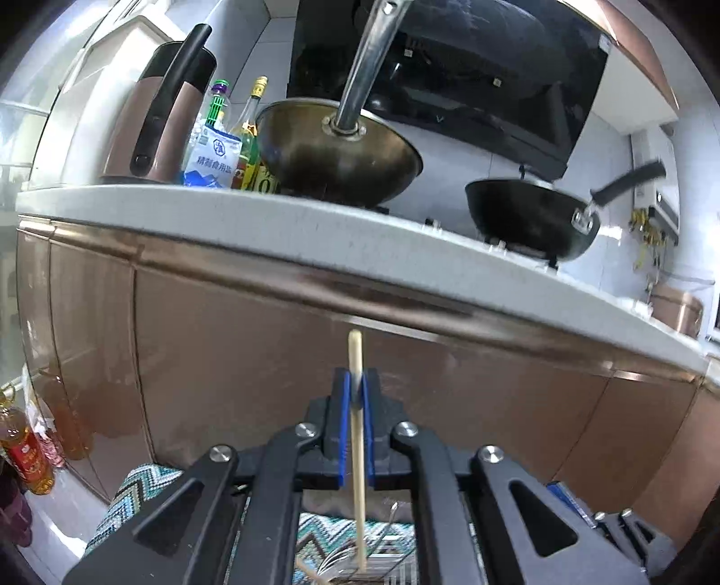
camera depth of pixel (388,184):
44.7 cm
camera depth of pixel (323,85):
61.1 cm
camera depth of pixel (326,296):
21.5 cm
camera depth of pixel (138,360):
24.0 cm
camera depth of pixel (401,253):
20.1 cm
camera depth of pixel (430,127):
66.9 cm
